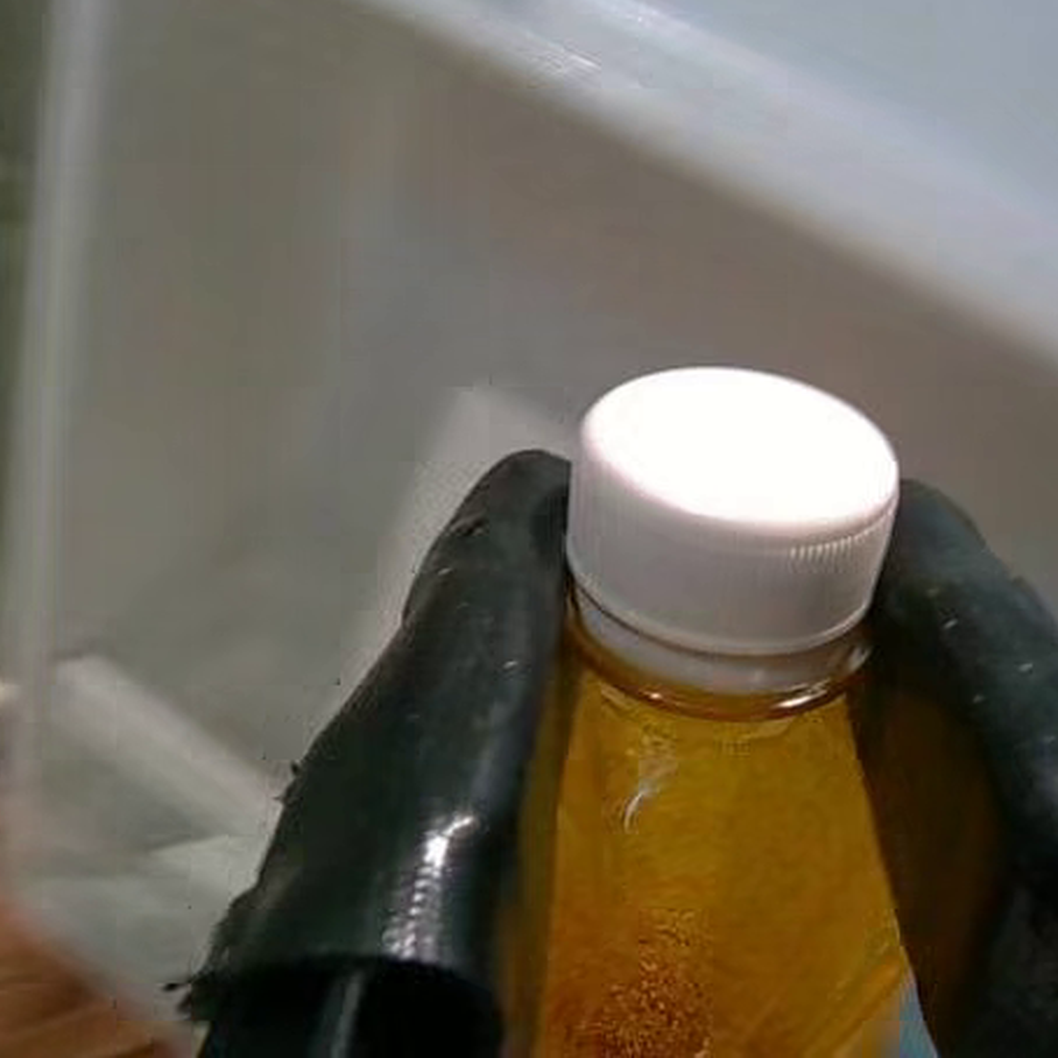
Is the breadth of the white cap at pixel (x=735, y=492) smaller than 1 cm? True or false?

false

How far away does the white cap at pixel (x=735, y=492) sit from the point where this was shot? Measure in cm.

7.2

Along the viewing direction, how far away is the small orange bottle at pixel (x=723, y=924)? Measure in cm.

9.2

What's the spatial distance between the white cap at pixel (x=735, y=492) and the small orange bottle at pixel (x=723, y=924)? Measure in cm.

4.6

